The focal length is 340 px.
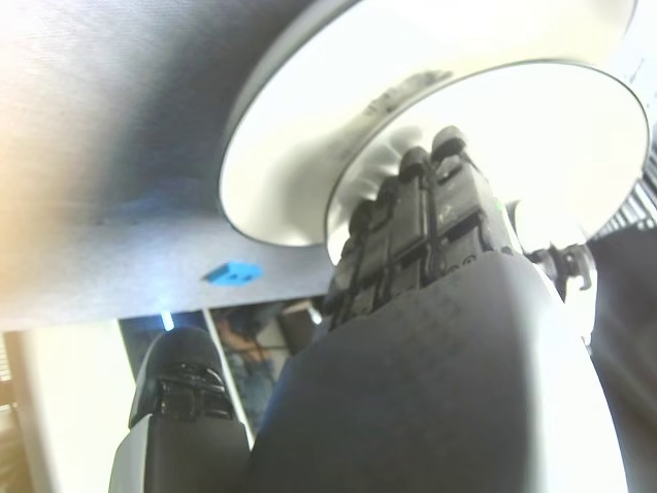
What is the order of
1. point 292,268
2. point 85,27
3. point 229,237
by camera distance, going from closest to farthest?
point 85,27
point 229,237
point 292,268

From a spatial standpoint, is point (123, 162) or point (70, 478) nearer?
point (123, 162)

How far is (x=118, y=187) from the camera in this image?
0.150 meters

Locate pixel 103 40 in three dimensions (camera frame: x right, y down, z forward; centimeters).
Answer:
(-6.0, -5.5, 9.6)

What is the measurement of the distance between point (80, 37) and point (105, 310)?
0.225 metres

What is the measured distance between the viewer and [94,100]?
0.110 metres

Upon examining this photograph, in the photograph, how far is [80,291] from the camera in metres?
0.221

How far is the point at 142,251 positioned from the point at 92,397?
37.7 centimetres

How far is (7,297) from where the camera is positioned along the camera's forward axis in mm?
193

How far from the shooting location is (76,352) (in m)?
0.472

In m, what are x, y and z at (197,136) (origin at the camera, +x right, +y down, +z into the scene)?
(-0.052, -0.044, 0.141)

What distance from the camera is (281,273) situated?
0.361 metres

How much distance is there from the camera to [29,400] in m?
0.453

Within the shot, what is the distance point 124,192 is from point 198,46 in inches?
3.05

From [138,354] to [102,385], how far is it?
56mm

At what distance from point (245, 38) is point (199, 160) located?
0.197 ft

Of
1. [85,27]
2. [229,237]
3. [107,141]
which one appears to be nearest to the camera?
[85,27]

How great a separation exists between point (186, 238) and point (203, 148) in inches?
3.25

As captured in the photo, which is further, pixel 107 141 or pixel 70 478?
pixel 70 478

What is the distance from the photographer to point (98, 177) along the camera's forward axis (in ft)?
0.463

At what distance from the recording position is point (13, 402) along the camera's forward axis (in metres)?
0.487

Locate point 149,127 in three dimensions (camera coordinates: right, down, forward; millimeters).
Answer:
(-64, -43, 128)

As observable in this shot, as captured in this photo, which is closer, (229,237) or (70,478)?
(229,237)
